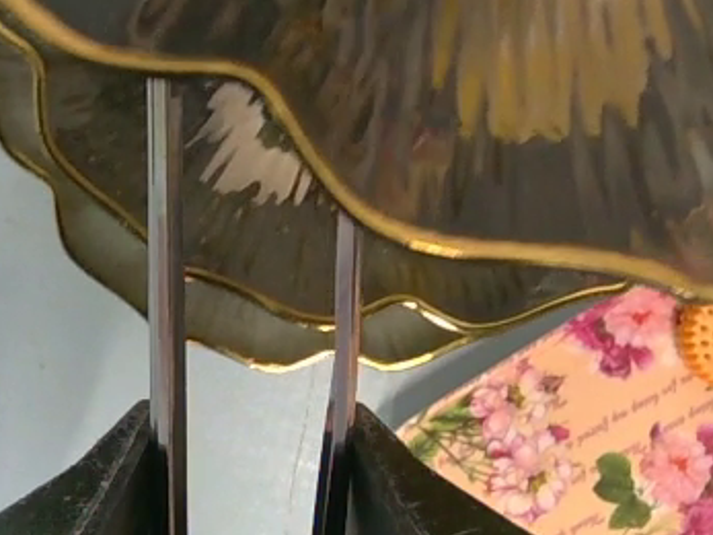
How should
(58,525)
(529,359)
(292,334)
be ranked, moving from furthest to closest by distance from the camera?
(529,359), (292,334), (58,525)

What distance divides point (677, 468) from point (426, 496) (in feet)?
0.962

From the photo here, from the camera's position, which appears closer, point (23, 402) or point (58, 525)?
point (58, 525)

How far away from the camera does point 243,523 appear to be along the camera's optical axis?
1.065ft

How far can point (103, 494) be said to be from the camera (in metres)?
0.093

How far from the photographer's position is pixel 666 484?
1.161 ft

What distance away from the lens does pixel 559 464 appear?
345 millimetres

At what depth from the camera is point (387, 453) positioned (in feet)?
0.371

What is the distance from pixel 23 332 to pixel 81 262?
5.6 centimetres

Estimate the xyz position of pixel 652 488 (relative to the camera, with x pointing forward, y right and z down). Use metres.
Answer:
(0.353, 0.125, 0.095)

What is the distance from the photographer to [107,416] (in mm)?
312

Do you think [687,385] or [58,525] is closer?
[58,525]

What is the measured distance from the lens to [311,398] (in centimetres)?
32.7

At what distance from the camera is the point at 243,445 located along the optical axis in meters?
0.323

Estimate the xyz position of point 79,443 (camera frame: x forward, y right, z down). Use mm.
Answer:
(310, -112, 71)

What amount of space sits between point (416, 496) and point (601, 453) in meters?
0.274

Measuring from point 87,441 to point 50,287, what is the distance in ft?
0.210

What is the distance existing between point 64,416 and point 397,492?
245 mm

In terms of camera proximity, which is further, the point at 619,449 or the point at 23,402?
the point at 619,449

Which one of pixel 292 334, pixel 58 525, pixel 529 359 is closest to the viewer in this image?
pixel 58 525

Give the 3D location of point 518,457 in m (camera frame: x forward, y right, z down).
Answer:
(0.342, 0.067, 0.080)

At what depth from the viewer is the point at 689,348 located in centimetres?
34.5

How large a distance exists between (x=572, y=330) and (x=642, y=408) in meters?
0.046
